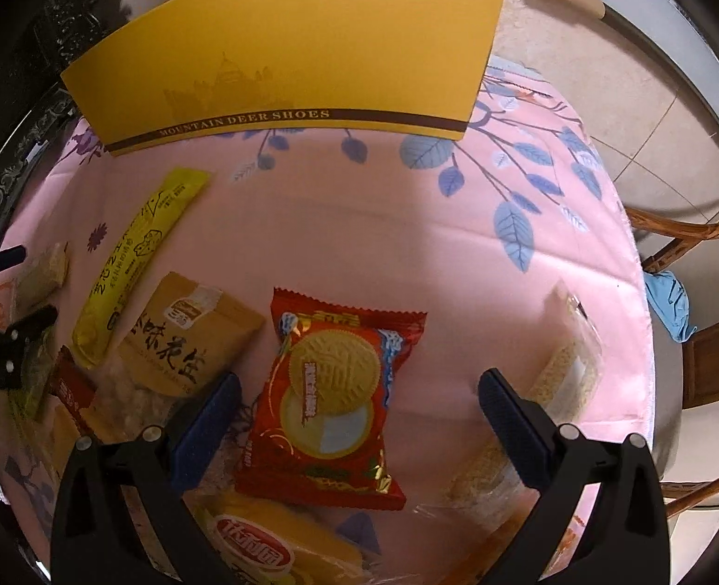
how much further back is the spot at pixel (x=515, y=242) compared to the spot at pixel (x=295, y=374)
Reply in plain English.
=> Estimated 1.7 inches.
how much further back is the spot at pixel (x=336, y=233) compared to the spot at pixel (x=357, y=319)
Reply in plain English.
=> Estimated 1.1 inches.
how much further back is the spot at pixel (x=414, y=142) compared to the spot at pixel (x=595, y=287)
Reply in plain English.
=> Estimated 1.5 inches.
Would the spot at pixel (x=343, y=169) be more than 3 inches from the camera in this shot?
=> Yes
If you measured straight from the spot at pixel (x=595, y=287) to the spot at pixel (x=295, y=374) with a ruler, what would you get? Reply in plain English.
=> I get 6.7 inches.
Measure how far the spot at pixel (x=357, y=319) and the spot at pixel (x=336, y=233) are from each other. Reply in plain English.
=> Looks like 2.0 inches.
